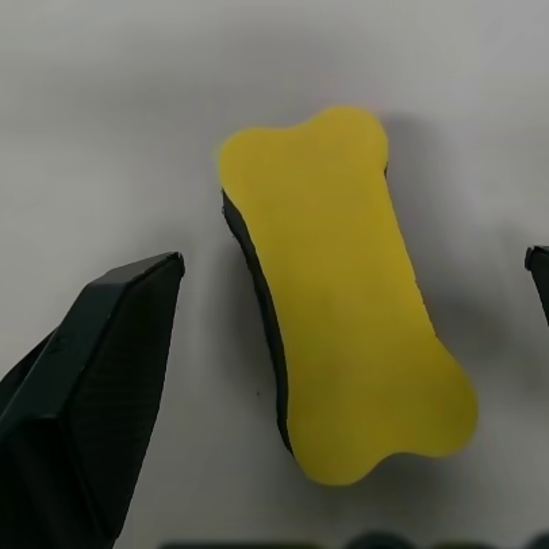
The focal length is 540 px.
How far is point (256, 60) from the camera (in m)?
0.140
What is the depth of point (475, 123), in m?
0.129
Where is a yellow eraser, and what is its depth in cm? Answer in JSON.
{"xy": [373, 387], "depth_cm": 9.2}
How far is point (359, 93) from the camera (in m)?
0.134
